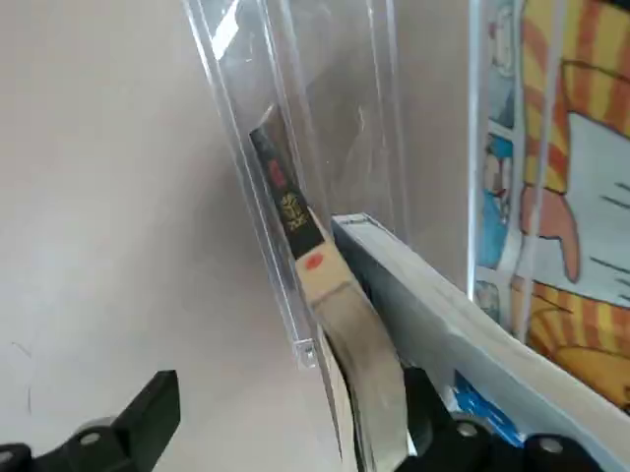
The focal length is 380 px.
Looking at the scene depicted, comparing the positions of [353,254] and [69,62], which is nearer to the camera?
[353,254]

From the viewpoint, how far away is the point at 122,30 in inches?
9.40

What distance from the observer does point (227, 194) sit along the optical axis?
298mm

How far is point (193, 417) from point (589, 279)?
43.9cm

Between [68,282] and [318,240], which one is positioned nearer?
[318,240]

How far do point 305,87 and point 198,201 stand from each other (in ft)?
0.392

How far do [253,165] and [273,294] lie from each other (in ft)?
0.404

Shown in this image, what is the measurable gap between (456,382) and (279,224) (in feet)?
0.667

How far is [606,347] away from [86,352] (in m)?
0.415

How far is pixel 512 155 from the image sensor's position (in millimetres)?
107

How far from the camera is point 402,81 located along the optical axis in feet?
0.862

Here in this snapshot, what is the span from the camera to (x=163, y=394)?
0.420 ft

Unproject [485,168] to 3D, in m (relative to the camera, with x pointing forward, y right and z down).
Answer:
(0.120, 0.054, -0.022)

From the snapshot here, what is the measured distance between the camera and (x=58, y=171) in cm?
28.0

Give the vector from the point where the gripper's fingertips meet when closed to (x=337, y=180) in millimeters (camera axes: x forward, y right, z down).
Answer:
(140, 25, -99)

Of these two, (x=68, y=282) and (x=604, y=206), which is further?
(x=68, y=282)

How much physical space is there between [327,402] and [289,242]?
329 millimetres

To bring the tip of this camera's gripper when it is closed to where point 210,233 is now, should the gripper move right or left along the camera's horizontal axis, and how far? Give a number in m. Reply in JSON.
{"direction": "left", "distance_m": 0.079}

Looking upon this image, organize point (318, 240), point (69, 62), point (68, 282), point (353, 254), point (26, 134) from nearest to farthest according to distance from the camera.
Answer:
point (318, 240) < point (353, 254) < point (69, 62) < point (26, 134) < point (68, 282)

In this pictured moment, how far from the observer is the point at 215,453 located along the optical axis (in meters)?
0.464

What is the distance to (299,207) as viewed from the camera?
0.171m

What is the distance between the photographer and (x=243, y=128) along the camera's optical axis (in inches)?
10.76

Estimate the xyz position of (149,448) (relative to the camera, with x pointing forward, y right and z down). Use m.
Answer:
(0.116, -0.051, 0.065)

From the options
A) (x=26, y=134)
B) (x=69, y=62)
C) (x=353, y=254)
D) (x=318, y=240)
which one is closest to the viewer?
(x=318, y=240)

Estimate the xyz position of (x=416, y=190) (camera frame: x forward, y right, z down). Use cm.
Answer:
(30.3, 8.0, -3.8)

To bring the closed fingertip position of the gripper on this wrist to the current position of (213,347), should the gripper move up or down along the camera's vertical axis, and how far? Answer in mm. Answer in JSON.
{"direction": "down", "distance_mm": 55}

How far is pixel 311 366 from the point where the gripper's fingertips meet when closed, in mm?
257
